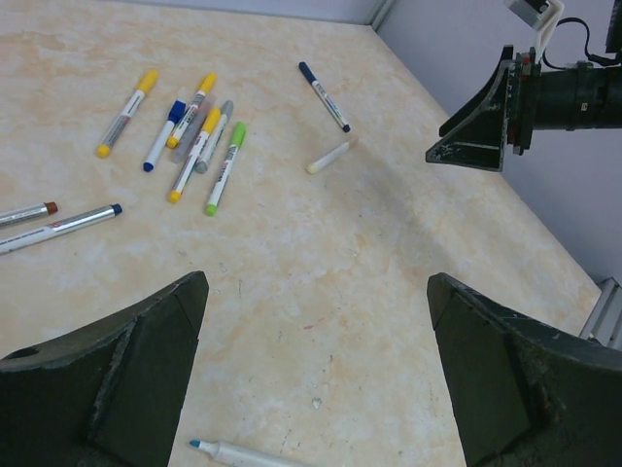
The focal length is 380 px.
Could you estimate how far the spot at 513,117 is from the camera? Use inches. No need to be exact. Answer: About 14 inches.
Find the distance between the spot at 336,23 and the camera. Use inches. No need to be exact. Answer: About 30 inches.
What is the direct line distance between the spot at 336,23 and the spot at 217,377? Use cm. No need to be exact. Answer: About 72 centimetres.
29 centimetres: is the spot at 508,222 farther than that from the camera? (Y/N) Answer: Y.
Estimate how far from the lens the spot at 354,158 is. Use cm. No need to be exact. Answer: About 54 centimetres.
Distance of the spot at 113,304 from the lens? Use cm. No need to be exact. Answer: About 29 centimetres.
